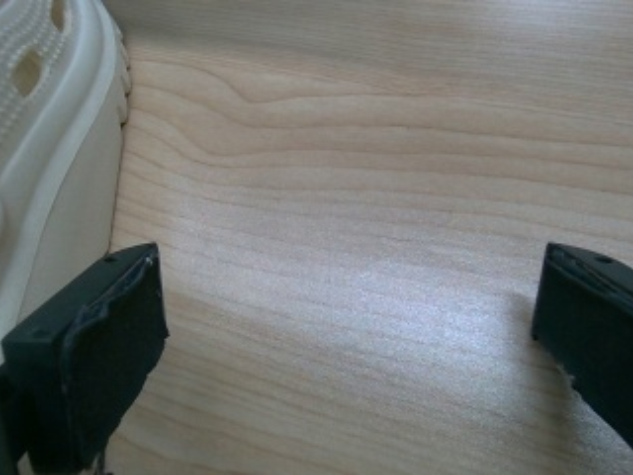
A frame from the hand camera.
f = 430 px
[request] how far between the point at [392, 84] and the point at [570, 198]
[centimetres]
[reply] About 6.7 centimetres apart.
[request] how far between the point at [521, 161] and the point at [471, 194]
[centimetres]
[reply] About 1.8 centimetres apart.
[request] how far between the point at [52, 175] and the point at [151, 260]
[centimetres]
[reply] About 5.6 centimetres apart.
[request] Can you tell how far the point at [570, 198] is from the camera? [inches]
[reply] About 4.7 inches.
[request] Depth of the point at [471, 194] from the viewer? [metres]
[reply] Estimated at 0.124 metres.
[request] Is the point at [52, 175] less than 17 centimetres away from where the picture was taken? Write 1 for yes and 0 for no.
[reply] 1
